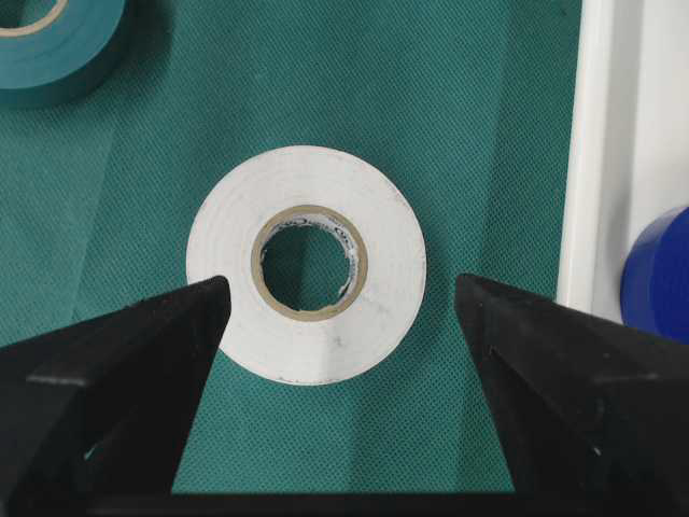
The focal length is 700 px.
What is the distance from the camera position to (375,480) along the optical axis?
0.229 m

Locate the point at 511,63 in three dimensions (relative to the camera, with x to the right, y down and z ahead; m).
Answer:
(0.063, -0.075, 0.257)

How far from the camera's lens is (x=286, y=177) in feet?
0.719

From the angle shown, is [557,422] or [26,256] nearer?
[557,422]

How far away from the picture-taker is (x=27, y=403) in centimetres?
8.2

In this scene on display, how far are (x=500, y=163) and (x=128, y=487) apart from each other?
0.590ft

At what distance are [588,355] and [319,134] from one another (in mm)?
163

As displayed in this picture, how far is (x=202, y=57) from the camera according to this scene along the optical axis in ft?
0.791

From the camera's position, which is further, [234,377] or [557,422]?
[234,377]

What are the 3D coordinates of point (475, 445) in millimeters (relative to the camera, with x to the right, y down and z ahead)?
(45, 59, 235)

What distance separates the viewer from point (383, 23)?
0.827 feet

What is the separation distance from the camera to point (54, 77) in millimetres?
215

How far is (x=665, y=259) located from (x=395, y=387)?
98 millimetres

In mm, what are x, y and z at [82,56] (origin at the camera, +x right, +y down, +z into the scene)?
(-80, -66, 217)

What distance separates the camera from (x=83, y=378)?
90 mm

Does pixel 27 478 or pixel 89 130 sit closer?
pixel 27 478

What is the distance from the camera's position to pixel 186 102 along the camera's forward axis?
0.781 feet

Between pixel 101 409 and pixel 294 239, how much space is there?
0.482 ft

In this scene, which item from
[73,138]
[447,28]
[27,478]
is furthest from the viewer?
[447,28]

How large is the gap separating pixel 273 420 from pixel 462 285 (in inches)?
3.98

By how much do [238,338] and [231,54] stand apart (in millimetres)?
101

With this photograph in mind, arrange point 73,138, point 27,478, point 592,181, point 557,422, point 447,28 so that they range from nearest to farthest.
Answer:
point 27,478 < point 557,422 < point 592,181 < point 73,138 < point 447,28

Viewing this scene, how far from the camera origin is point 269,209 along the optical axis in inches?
8.55
